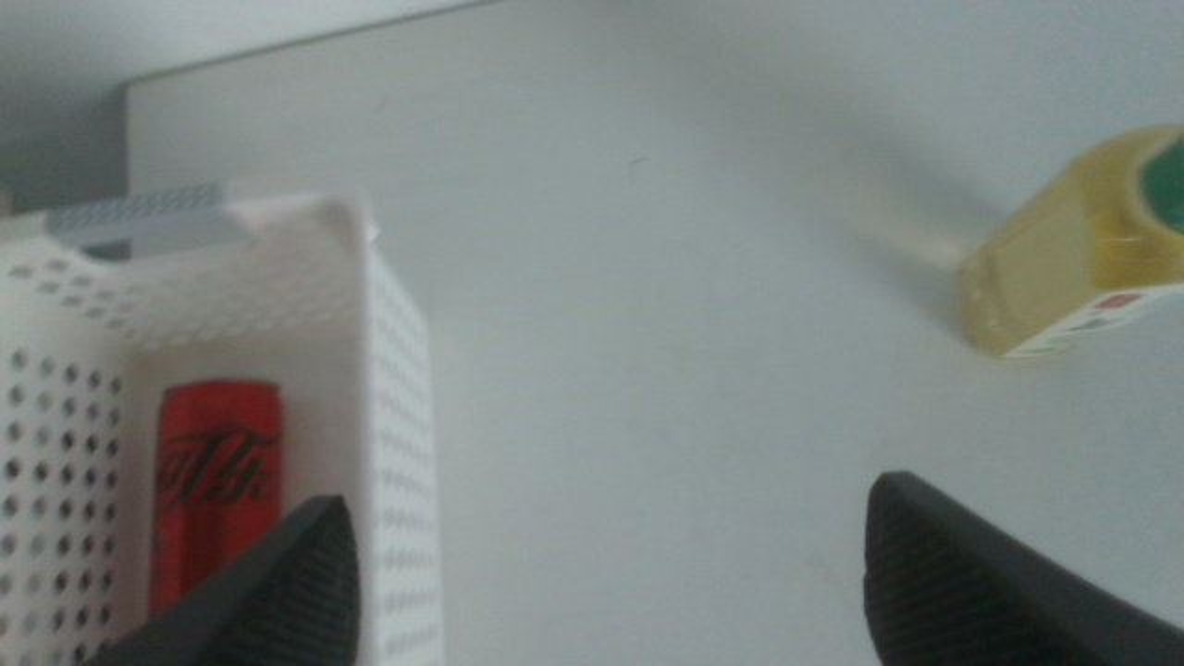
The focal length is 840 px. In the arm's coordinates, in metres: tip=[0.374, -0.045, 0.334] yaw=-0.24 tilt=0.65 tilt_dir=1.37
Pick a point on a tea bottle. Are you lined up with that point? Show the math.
Tea bottle: pixel (1085, 269)
Where the gripper would land if it went straight down: (632, 571)
Error right in the image ≈ 0.175 m
Error up in the image ≈ 0.102 m
Image right, in the arm's axes = (cos(yaw), sin(yaw)) = (cos(-0.24), sin(-0.24)) = (0.971, -0.238)
Image up, in the arm's axes = (-sin(yaw), cos(yaw)) = (0.238, 0.971)
Move = error right × image right + error up × image up = 0.175 × (0.971, -0.238) + 0.102 × (0.238, 0.971) = (0.194, 0.057) m
New position = tip + move = (0.374, -0.045) + (0.194, 0.057) = (0.568, 0.012) m
Length of the move = √(0.194² + 0.057²) = 0.202 m
Lined up (within 0.02 m)? 0.202 ≥ 0.02, so no
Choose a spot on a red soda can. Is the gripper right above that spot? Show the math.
Red soda can: pixel (211, 491)
Where the gripper would land if it went straight down: (632, 571)
Error right in the image ≈ -0.178 m
Error up in the image ≈ 0.039 m
Image right, in the arm's axes = (cos(yaw), sin(yaw)) = (cos(-0.24), sin(-0.24)) = (0.971, -0.238)
Image up, in the arm's axes = (-sin(yaw), cos(yaw)) = (0.238, 0.971)
Move = error right × image right + error up × image up = -0.178 × (0.971, -0.238) + 0.039 × (0.238, 0.971) = (-0.164, 0.080) m
New position = tip + move = (0.374, -0.045) + (-0.164, 0.080) = (0.210, 0.035) m
Length of the move = √((-0.164)² + 0.080²) = 0.182 m
Lined up (within 0.02 m)? 0.182 ≥ 0.02, so no
